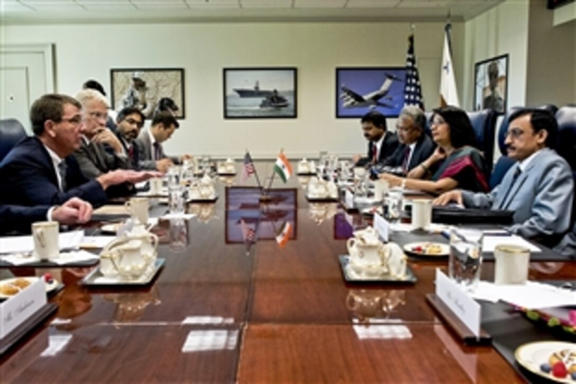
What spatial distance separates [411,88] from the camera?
6551mm

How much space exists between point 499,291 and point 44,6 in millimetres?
6540

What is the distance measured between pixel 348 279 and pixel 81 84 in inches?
258

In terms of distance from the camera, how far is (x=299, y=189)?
3.01m

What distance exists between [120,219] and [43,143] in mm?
547

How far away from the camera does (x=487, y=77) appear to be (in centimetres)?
625

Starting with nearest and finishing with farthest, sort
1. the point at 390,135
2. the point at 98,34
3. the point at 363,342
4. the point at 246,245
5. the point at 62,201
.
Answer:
the point at 363,342 → the point at 246,245 → the point at 62,201 → the point at 390,135 → the point at 98,34

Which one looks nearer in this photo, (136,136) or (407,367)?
(407,367)

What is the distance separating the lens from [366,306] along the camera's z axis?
3.57ft

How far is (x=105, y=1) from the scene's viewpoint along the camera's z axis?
19.8 ft

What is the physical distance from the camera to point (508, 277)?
1.20m

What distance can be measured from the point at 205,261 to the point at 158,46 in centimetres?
592

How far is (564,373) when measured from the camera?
75 cm

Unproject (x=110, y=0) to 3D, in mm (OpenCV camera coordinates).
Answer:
(-2031, -2191, 5984)

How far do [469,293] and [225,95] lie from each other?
609 centimetres

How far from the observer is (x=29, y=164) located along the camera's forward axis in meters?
2.05

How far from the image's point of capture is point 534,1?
5195 mm

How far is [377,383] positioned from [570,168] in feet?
6.11

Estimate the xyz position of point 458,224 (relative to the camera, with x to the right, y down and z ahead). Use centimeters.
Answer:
(64, 12, 195)

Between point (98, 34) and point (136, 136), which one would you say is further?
point (98, 34)

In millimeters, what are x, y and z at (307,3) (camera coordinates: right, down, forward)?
(229, -2229, 6207)

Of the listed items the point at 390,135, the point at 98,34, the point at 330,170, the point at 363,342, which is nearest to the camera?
the point at 363,342

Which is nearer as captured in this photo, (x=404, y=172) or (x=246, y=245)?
(x=246, y=245)
